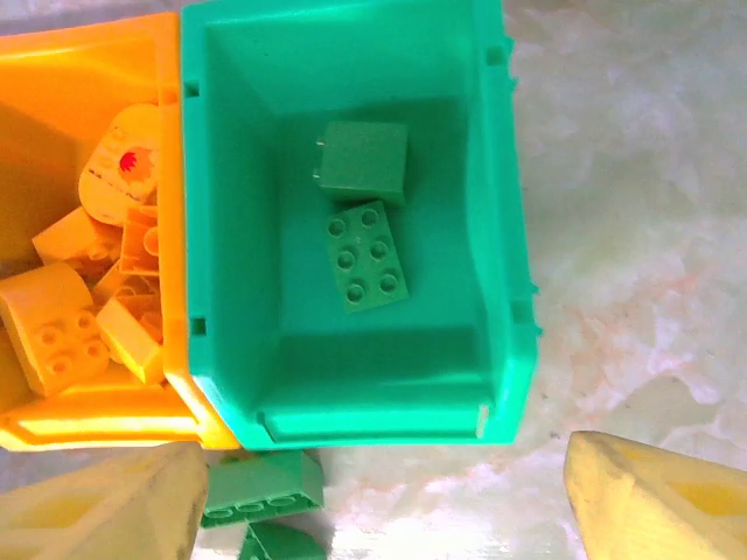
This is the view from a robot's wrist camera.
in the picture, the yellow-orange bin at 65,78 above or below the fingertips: above
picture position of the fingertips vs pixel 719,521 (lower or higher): higher
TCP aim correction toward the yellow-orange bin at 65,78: left: 14.0 centimetres and up: 7.0 centimetres
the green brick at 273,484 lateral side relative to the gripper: left
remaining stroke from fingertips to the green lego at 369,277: 12.5 centimetres
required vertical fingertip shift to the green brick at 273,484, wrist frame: down: 9.6 centimetres
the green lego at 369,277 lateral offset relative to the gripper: left: 0.5 centimetres
